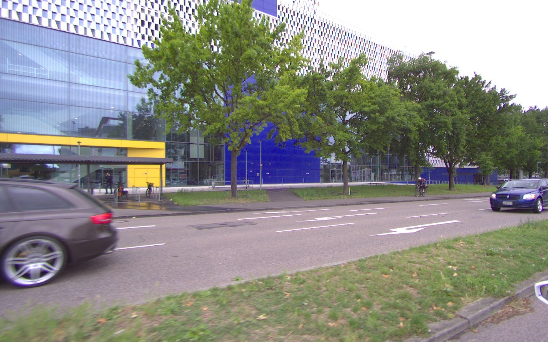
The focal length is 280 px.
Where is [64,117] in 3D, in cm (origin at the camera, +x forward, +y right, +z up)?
(2777, -2085, 528)

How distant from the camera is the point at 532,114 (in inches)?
2471

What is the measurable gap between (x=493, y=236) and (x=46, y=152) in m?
18.8

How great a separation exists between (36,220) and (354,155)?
76.2 feet

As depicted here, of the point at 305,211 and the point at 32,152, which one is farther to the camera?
the point at 32,152

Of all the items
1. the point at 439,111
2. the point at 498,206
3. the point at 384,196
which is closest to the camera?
the point at 498,206

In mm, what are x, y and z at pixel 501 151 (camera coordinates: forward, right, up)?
(48928, 39301, 3602)

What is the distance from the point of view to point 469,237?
5883 millimetres

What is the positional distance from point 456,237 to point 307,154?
128 feet

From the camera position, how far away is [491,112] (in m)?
35.5

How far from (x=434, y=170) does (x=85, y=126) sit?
224ft

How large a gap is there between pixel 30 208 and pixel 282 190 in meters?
22.4

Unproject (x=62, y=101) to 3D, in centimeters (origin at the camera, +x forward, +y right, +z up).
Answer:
(2761, -2100, 679)

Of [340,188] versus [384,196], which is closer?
[384,196]

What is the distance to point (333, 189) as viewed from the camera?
29.0 metres

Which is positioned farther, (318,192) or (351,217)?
(318,192)

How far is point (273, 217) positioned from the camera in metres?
10.8

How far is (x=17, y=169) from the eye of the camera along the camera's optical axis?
117 feet

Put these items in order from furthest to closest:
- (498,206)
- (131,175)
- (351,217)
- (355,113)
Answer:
1. (131,175)
2. (355,113)
3. (498,206)
4. (351,217)

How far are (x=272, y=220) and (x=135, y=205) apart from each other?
563 centimetres

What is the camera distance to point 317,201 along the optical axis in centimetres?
1868

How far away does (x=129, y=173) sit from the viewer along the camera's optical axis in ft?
104

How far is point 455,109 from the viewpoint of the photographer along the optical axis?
93.6 feet
